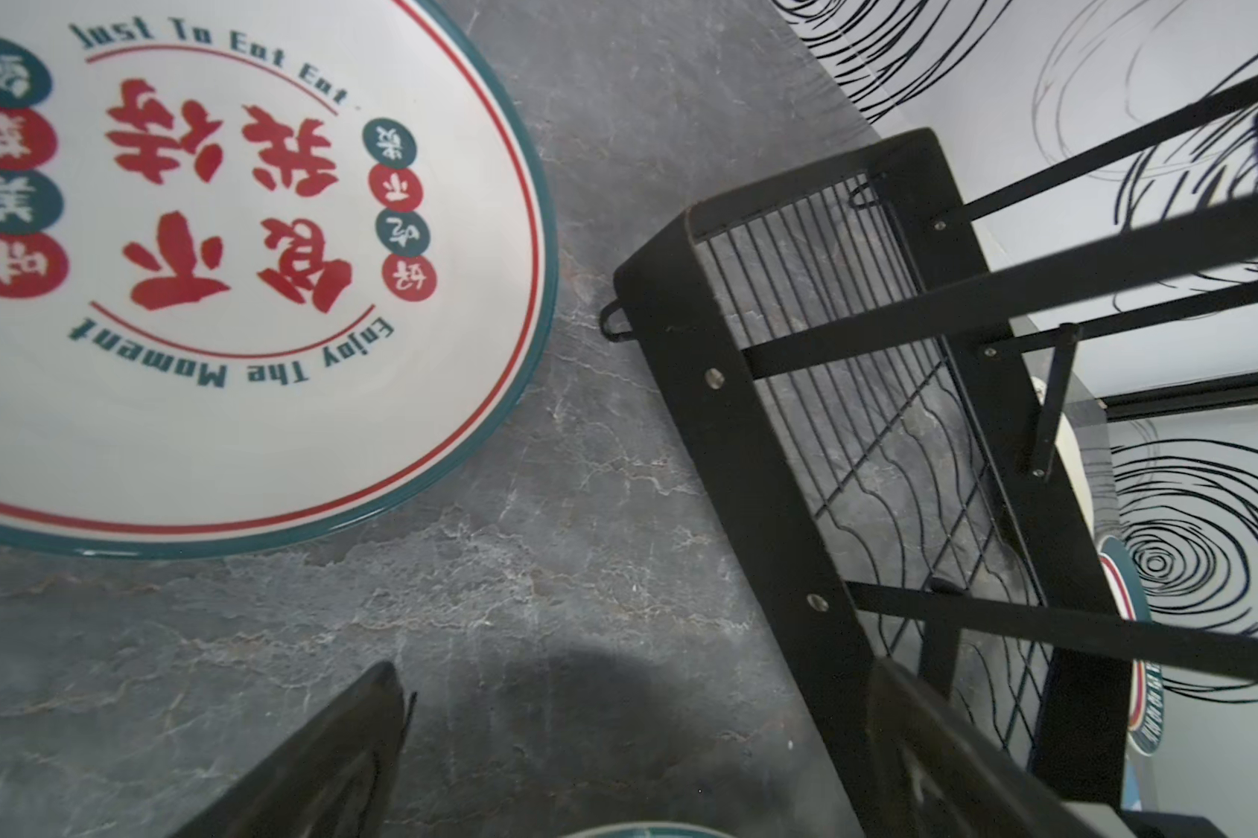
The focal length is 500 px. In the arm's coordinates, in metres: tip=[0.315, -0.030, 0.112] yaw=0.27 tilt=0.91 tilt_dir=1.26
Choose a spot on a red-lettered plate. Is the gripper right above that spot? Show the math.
Red-lettered plate: at (201, 253)
Spot straight below the gripper: (462, 619)
Error right in the picture: about -0.088 m
Error up in the picture: about 0.104 m
Picture right, in the arm's axes = (cos(yaw), sin(yaw)) = (cos(0.27), sin(0.27)) = (0.964, 0.267)
Picture up, in the arm's axes = (-sin(yaw), cos(yaw)) = (-0.267, 0.964)
Move = error right * picture right + error up * picture up = -0.088 * (0.964, 0.267) + 0.104 * (-0.267, 0.964) = (-0.113, 0.077) m
New position = tip + move = (0.315, -0.030) + (-0.113, 0.077) = (0.202, 0.047) m
Length of the move = sqrt((-0.113)^2 + 0.077^2) = 0.137 m
Lined up (within 0.02 m)? 0.137 >= 0.02, so no
